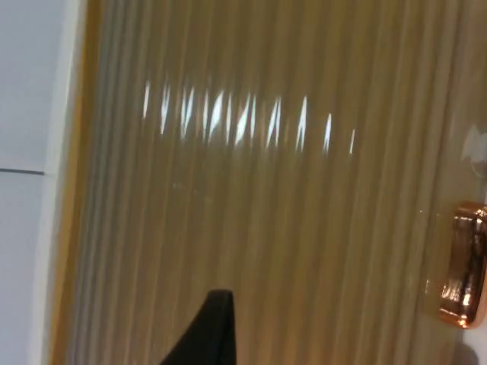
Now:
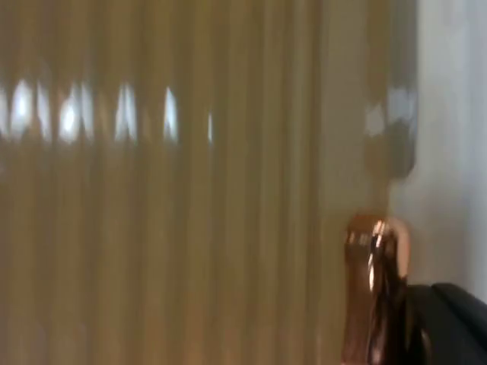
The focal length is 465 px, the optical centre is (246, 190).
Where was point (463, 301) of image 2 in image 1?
on the gripper
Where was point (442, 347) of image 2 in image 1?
on the gripper
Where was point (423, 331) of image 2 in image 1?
on the gripper
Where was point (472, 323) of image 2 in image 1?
on the gripper
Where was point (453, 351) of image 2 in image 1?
on the gripper
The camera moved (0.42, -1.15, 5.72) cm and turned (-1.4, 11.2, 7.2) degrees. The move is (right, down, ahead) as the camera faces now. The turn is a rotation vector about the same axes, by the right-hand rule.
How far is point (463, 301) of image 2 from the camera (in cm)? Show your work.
Same point in image 1: it moves with the camera, so can't triangulate
Depth by eye ≈ 10.6 cm
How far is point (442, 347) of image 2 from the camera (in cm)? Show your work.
Same point in image 1: it moves with the camera, so can't triangulate
Depth by eye ≈ 8.8 cm
